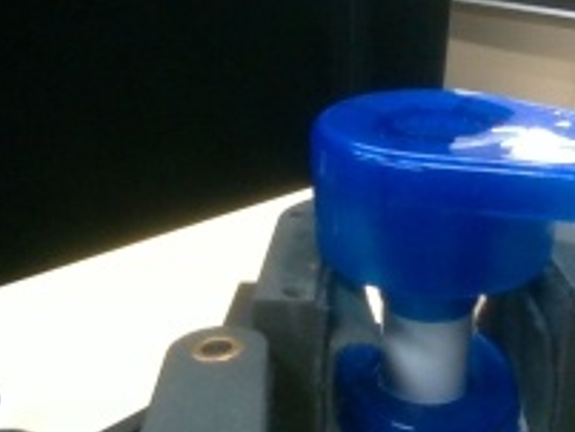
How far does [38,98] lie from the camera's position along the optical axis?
50.26 inches

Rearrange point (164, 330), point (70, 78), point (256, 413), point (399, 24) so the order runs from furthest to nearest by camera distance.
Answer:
point (399, 24) > point (70, 78) > point (164, 330) > point (256, 413)

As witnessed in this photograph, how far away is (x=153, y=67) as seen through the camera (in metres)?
1.39

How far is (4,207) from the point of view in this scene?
1.32m

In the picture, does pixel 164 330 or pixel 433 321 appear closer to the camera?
pixel 433 321

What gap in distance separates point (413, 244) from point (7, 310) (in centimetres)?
51.9

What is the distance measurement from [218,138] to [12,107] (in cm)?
46.2

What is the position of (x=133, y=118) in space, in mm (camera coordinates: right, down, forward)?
(-333, -214, 1406)

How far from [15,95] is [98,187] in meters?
0.26

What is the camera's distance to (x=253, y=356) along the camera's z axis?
0.236 ft

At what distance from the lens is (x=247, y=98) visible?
1544 mm

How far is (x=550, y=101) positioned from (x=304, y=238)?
6.114 feet

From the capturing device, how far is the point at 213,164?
1563mm

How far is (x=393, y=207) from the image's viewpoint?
7.2cm

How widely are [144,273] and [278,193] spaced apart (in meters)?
1.15

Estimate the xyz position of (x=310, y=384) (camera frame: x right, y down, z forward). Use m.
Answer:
(0.003, 0.021, 0.079)

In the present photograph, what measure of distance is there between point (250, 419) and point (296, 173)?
1652mm

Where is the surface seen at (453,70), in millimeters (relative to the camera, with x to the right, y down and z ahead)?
(555, -487, 2018)

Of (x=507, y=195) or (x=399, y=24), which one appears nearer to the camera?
(x=507, y=195)

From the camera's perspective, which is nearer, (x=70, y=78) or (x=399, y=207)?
(x=399, y=207)

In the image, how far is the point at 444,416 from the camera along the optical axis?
8.3cm

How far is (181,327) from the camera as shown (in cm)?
49.4

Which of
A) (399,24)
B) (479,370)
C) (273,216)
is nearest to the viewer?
(479,370)
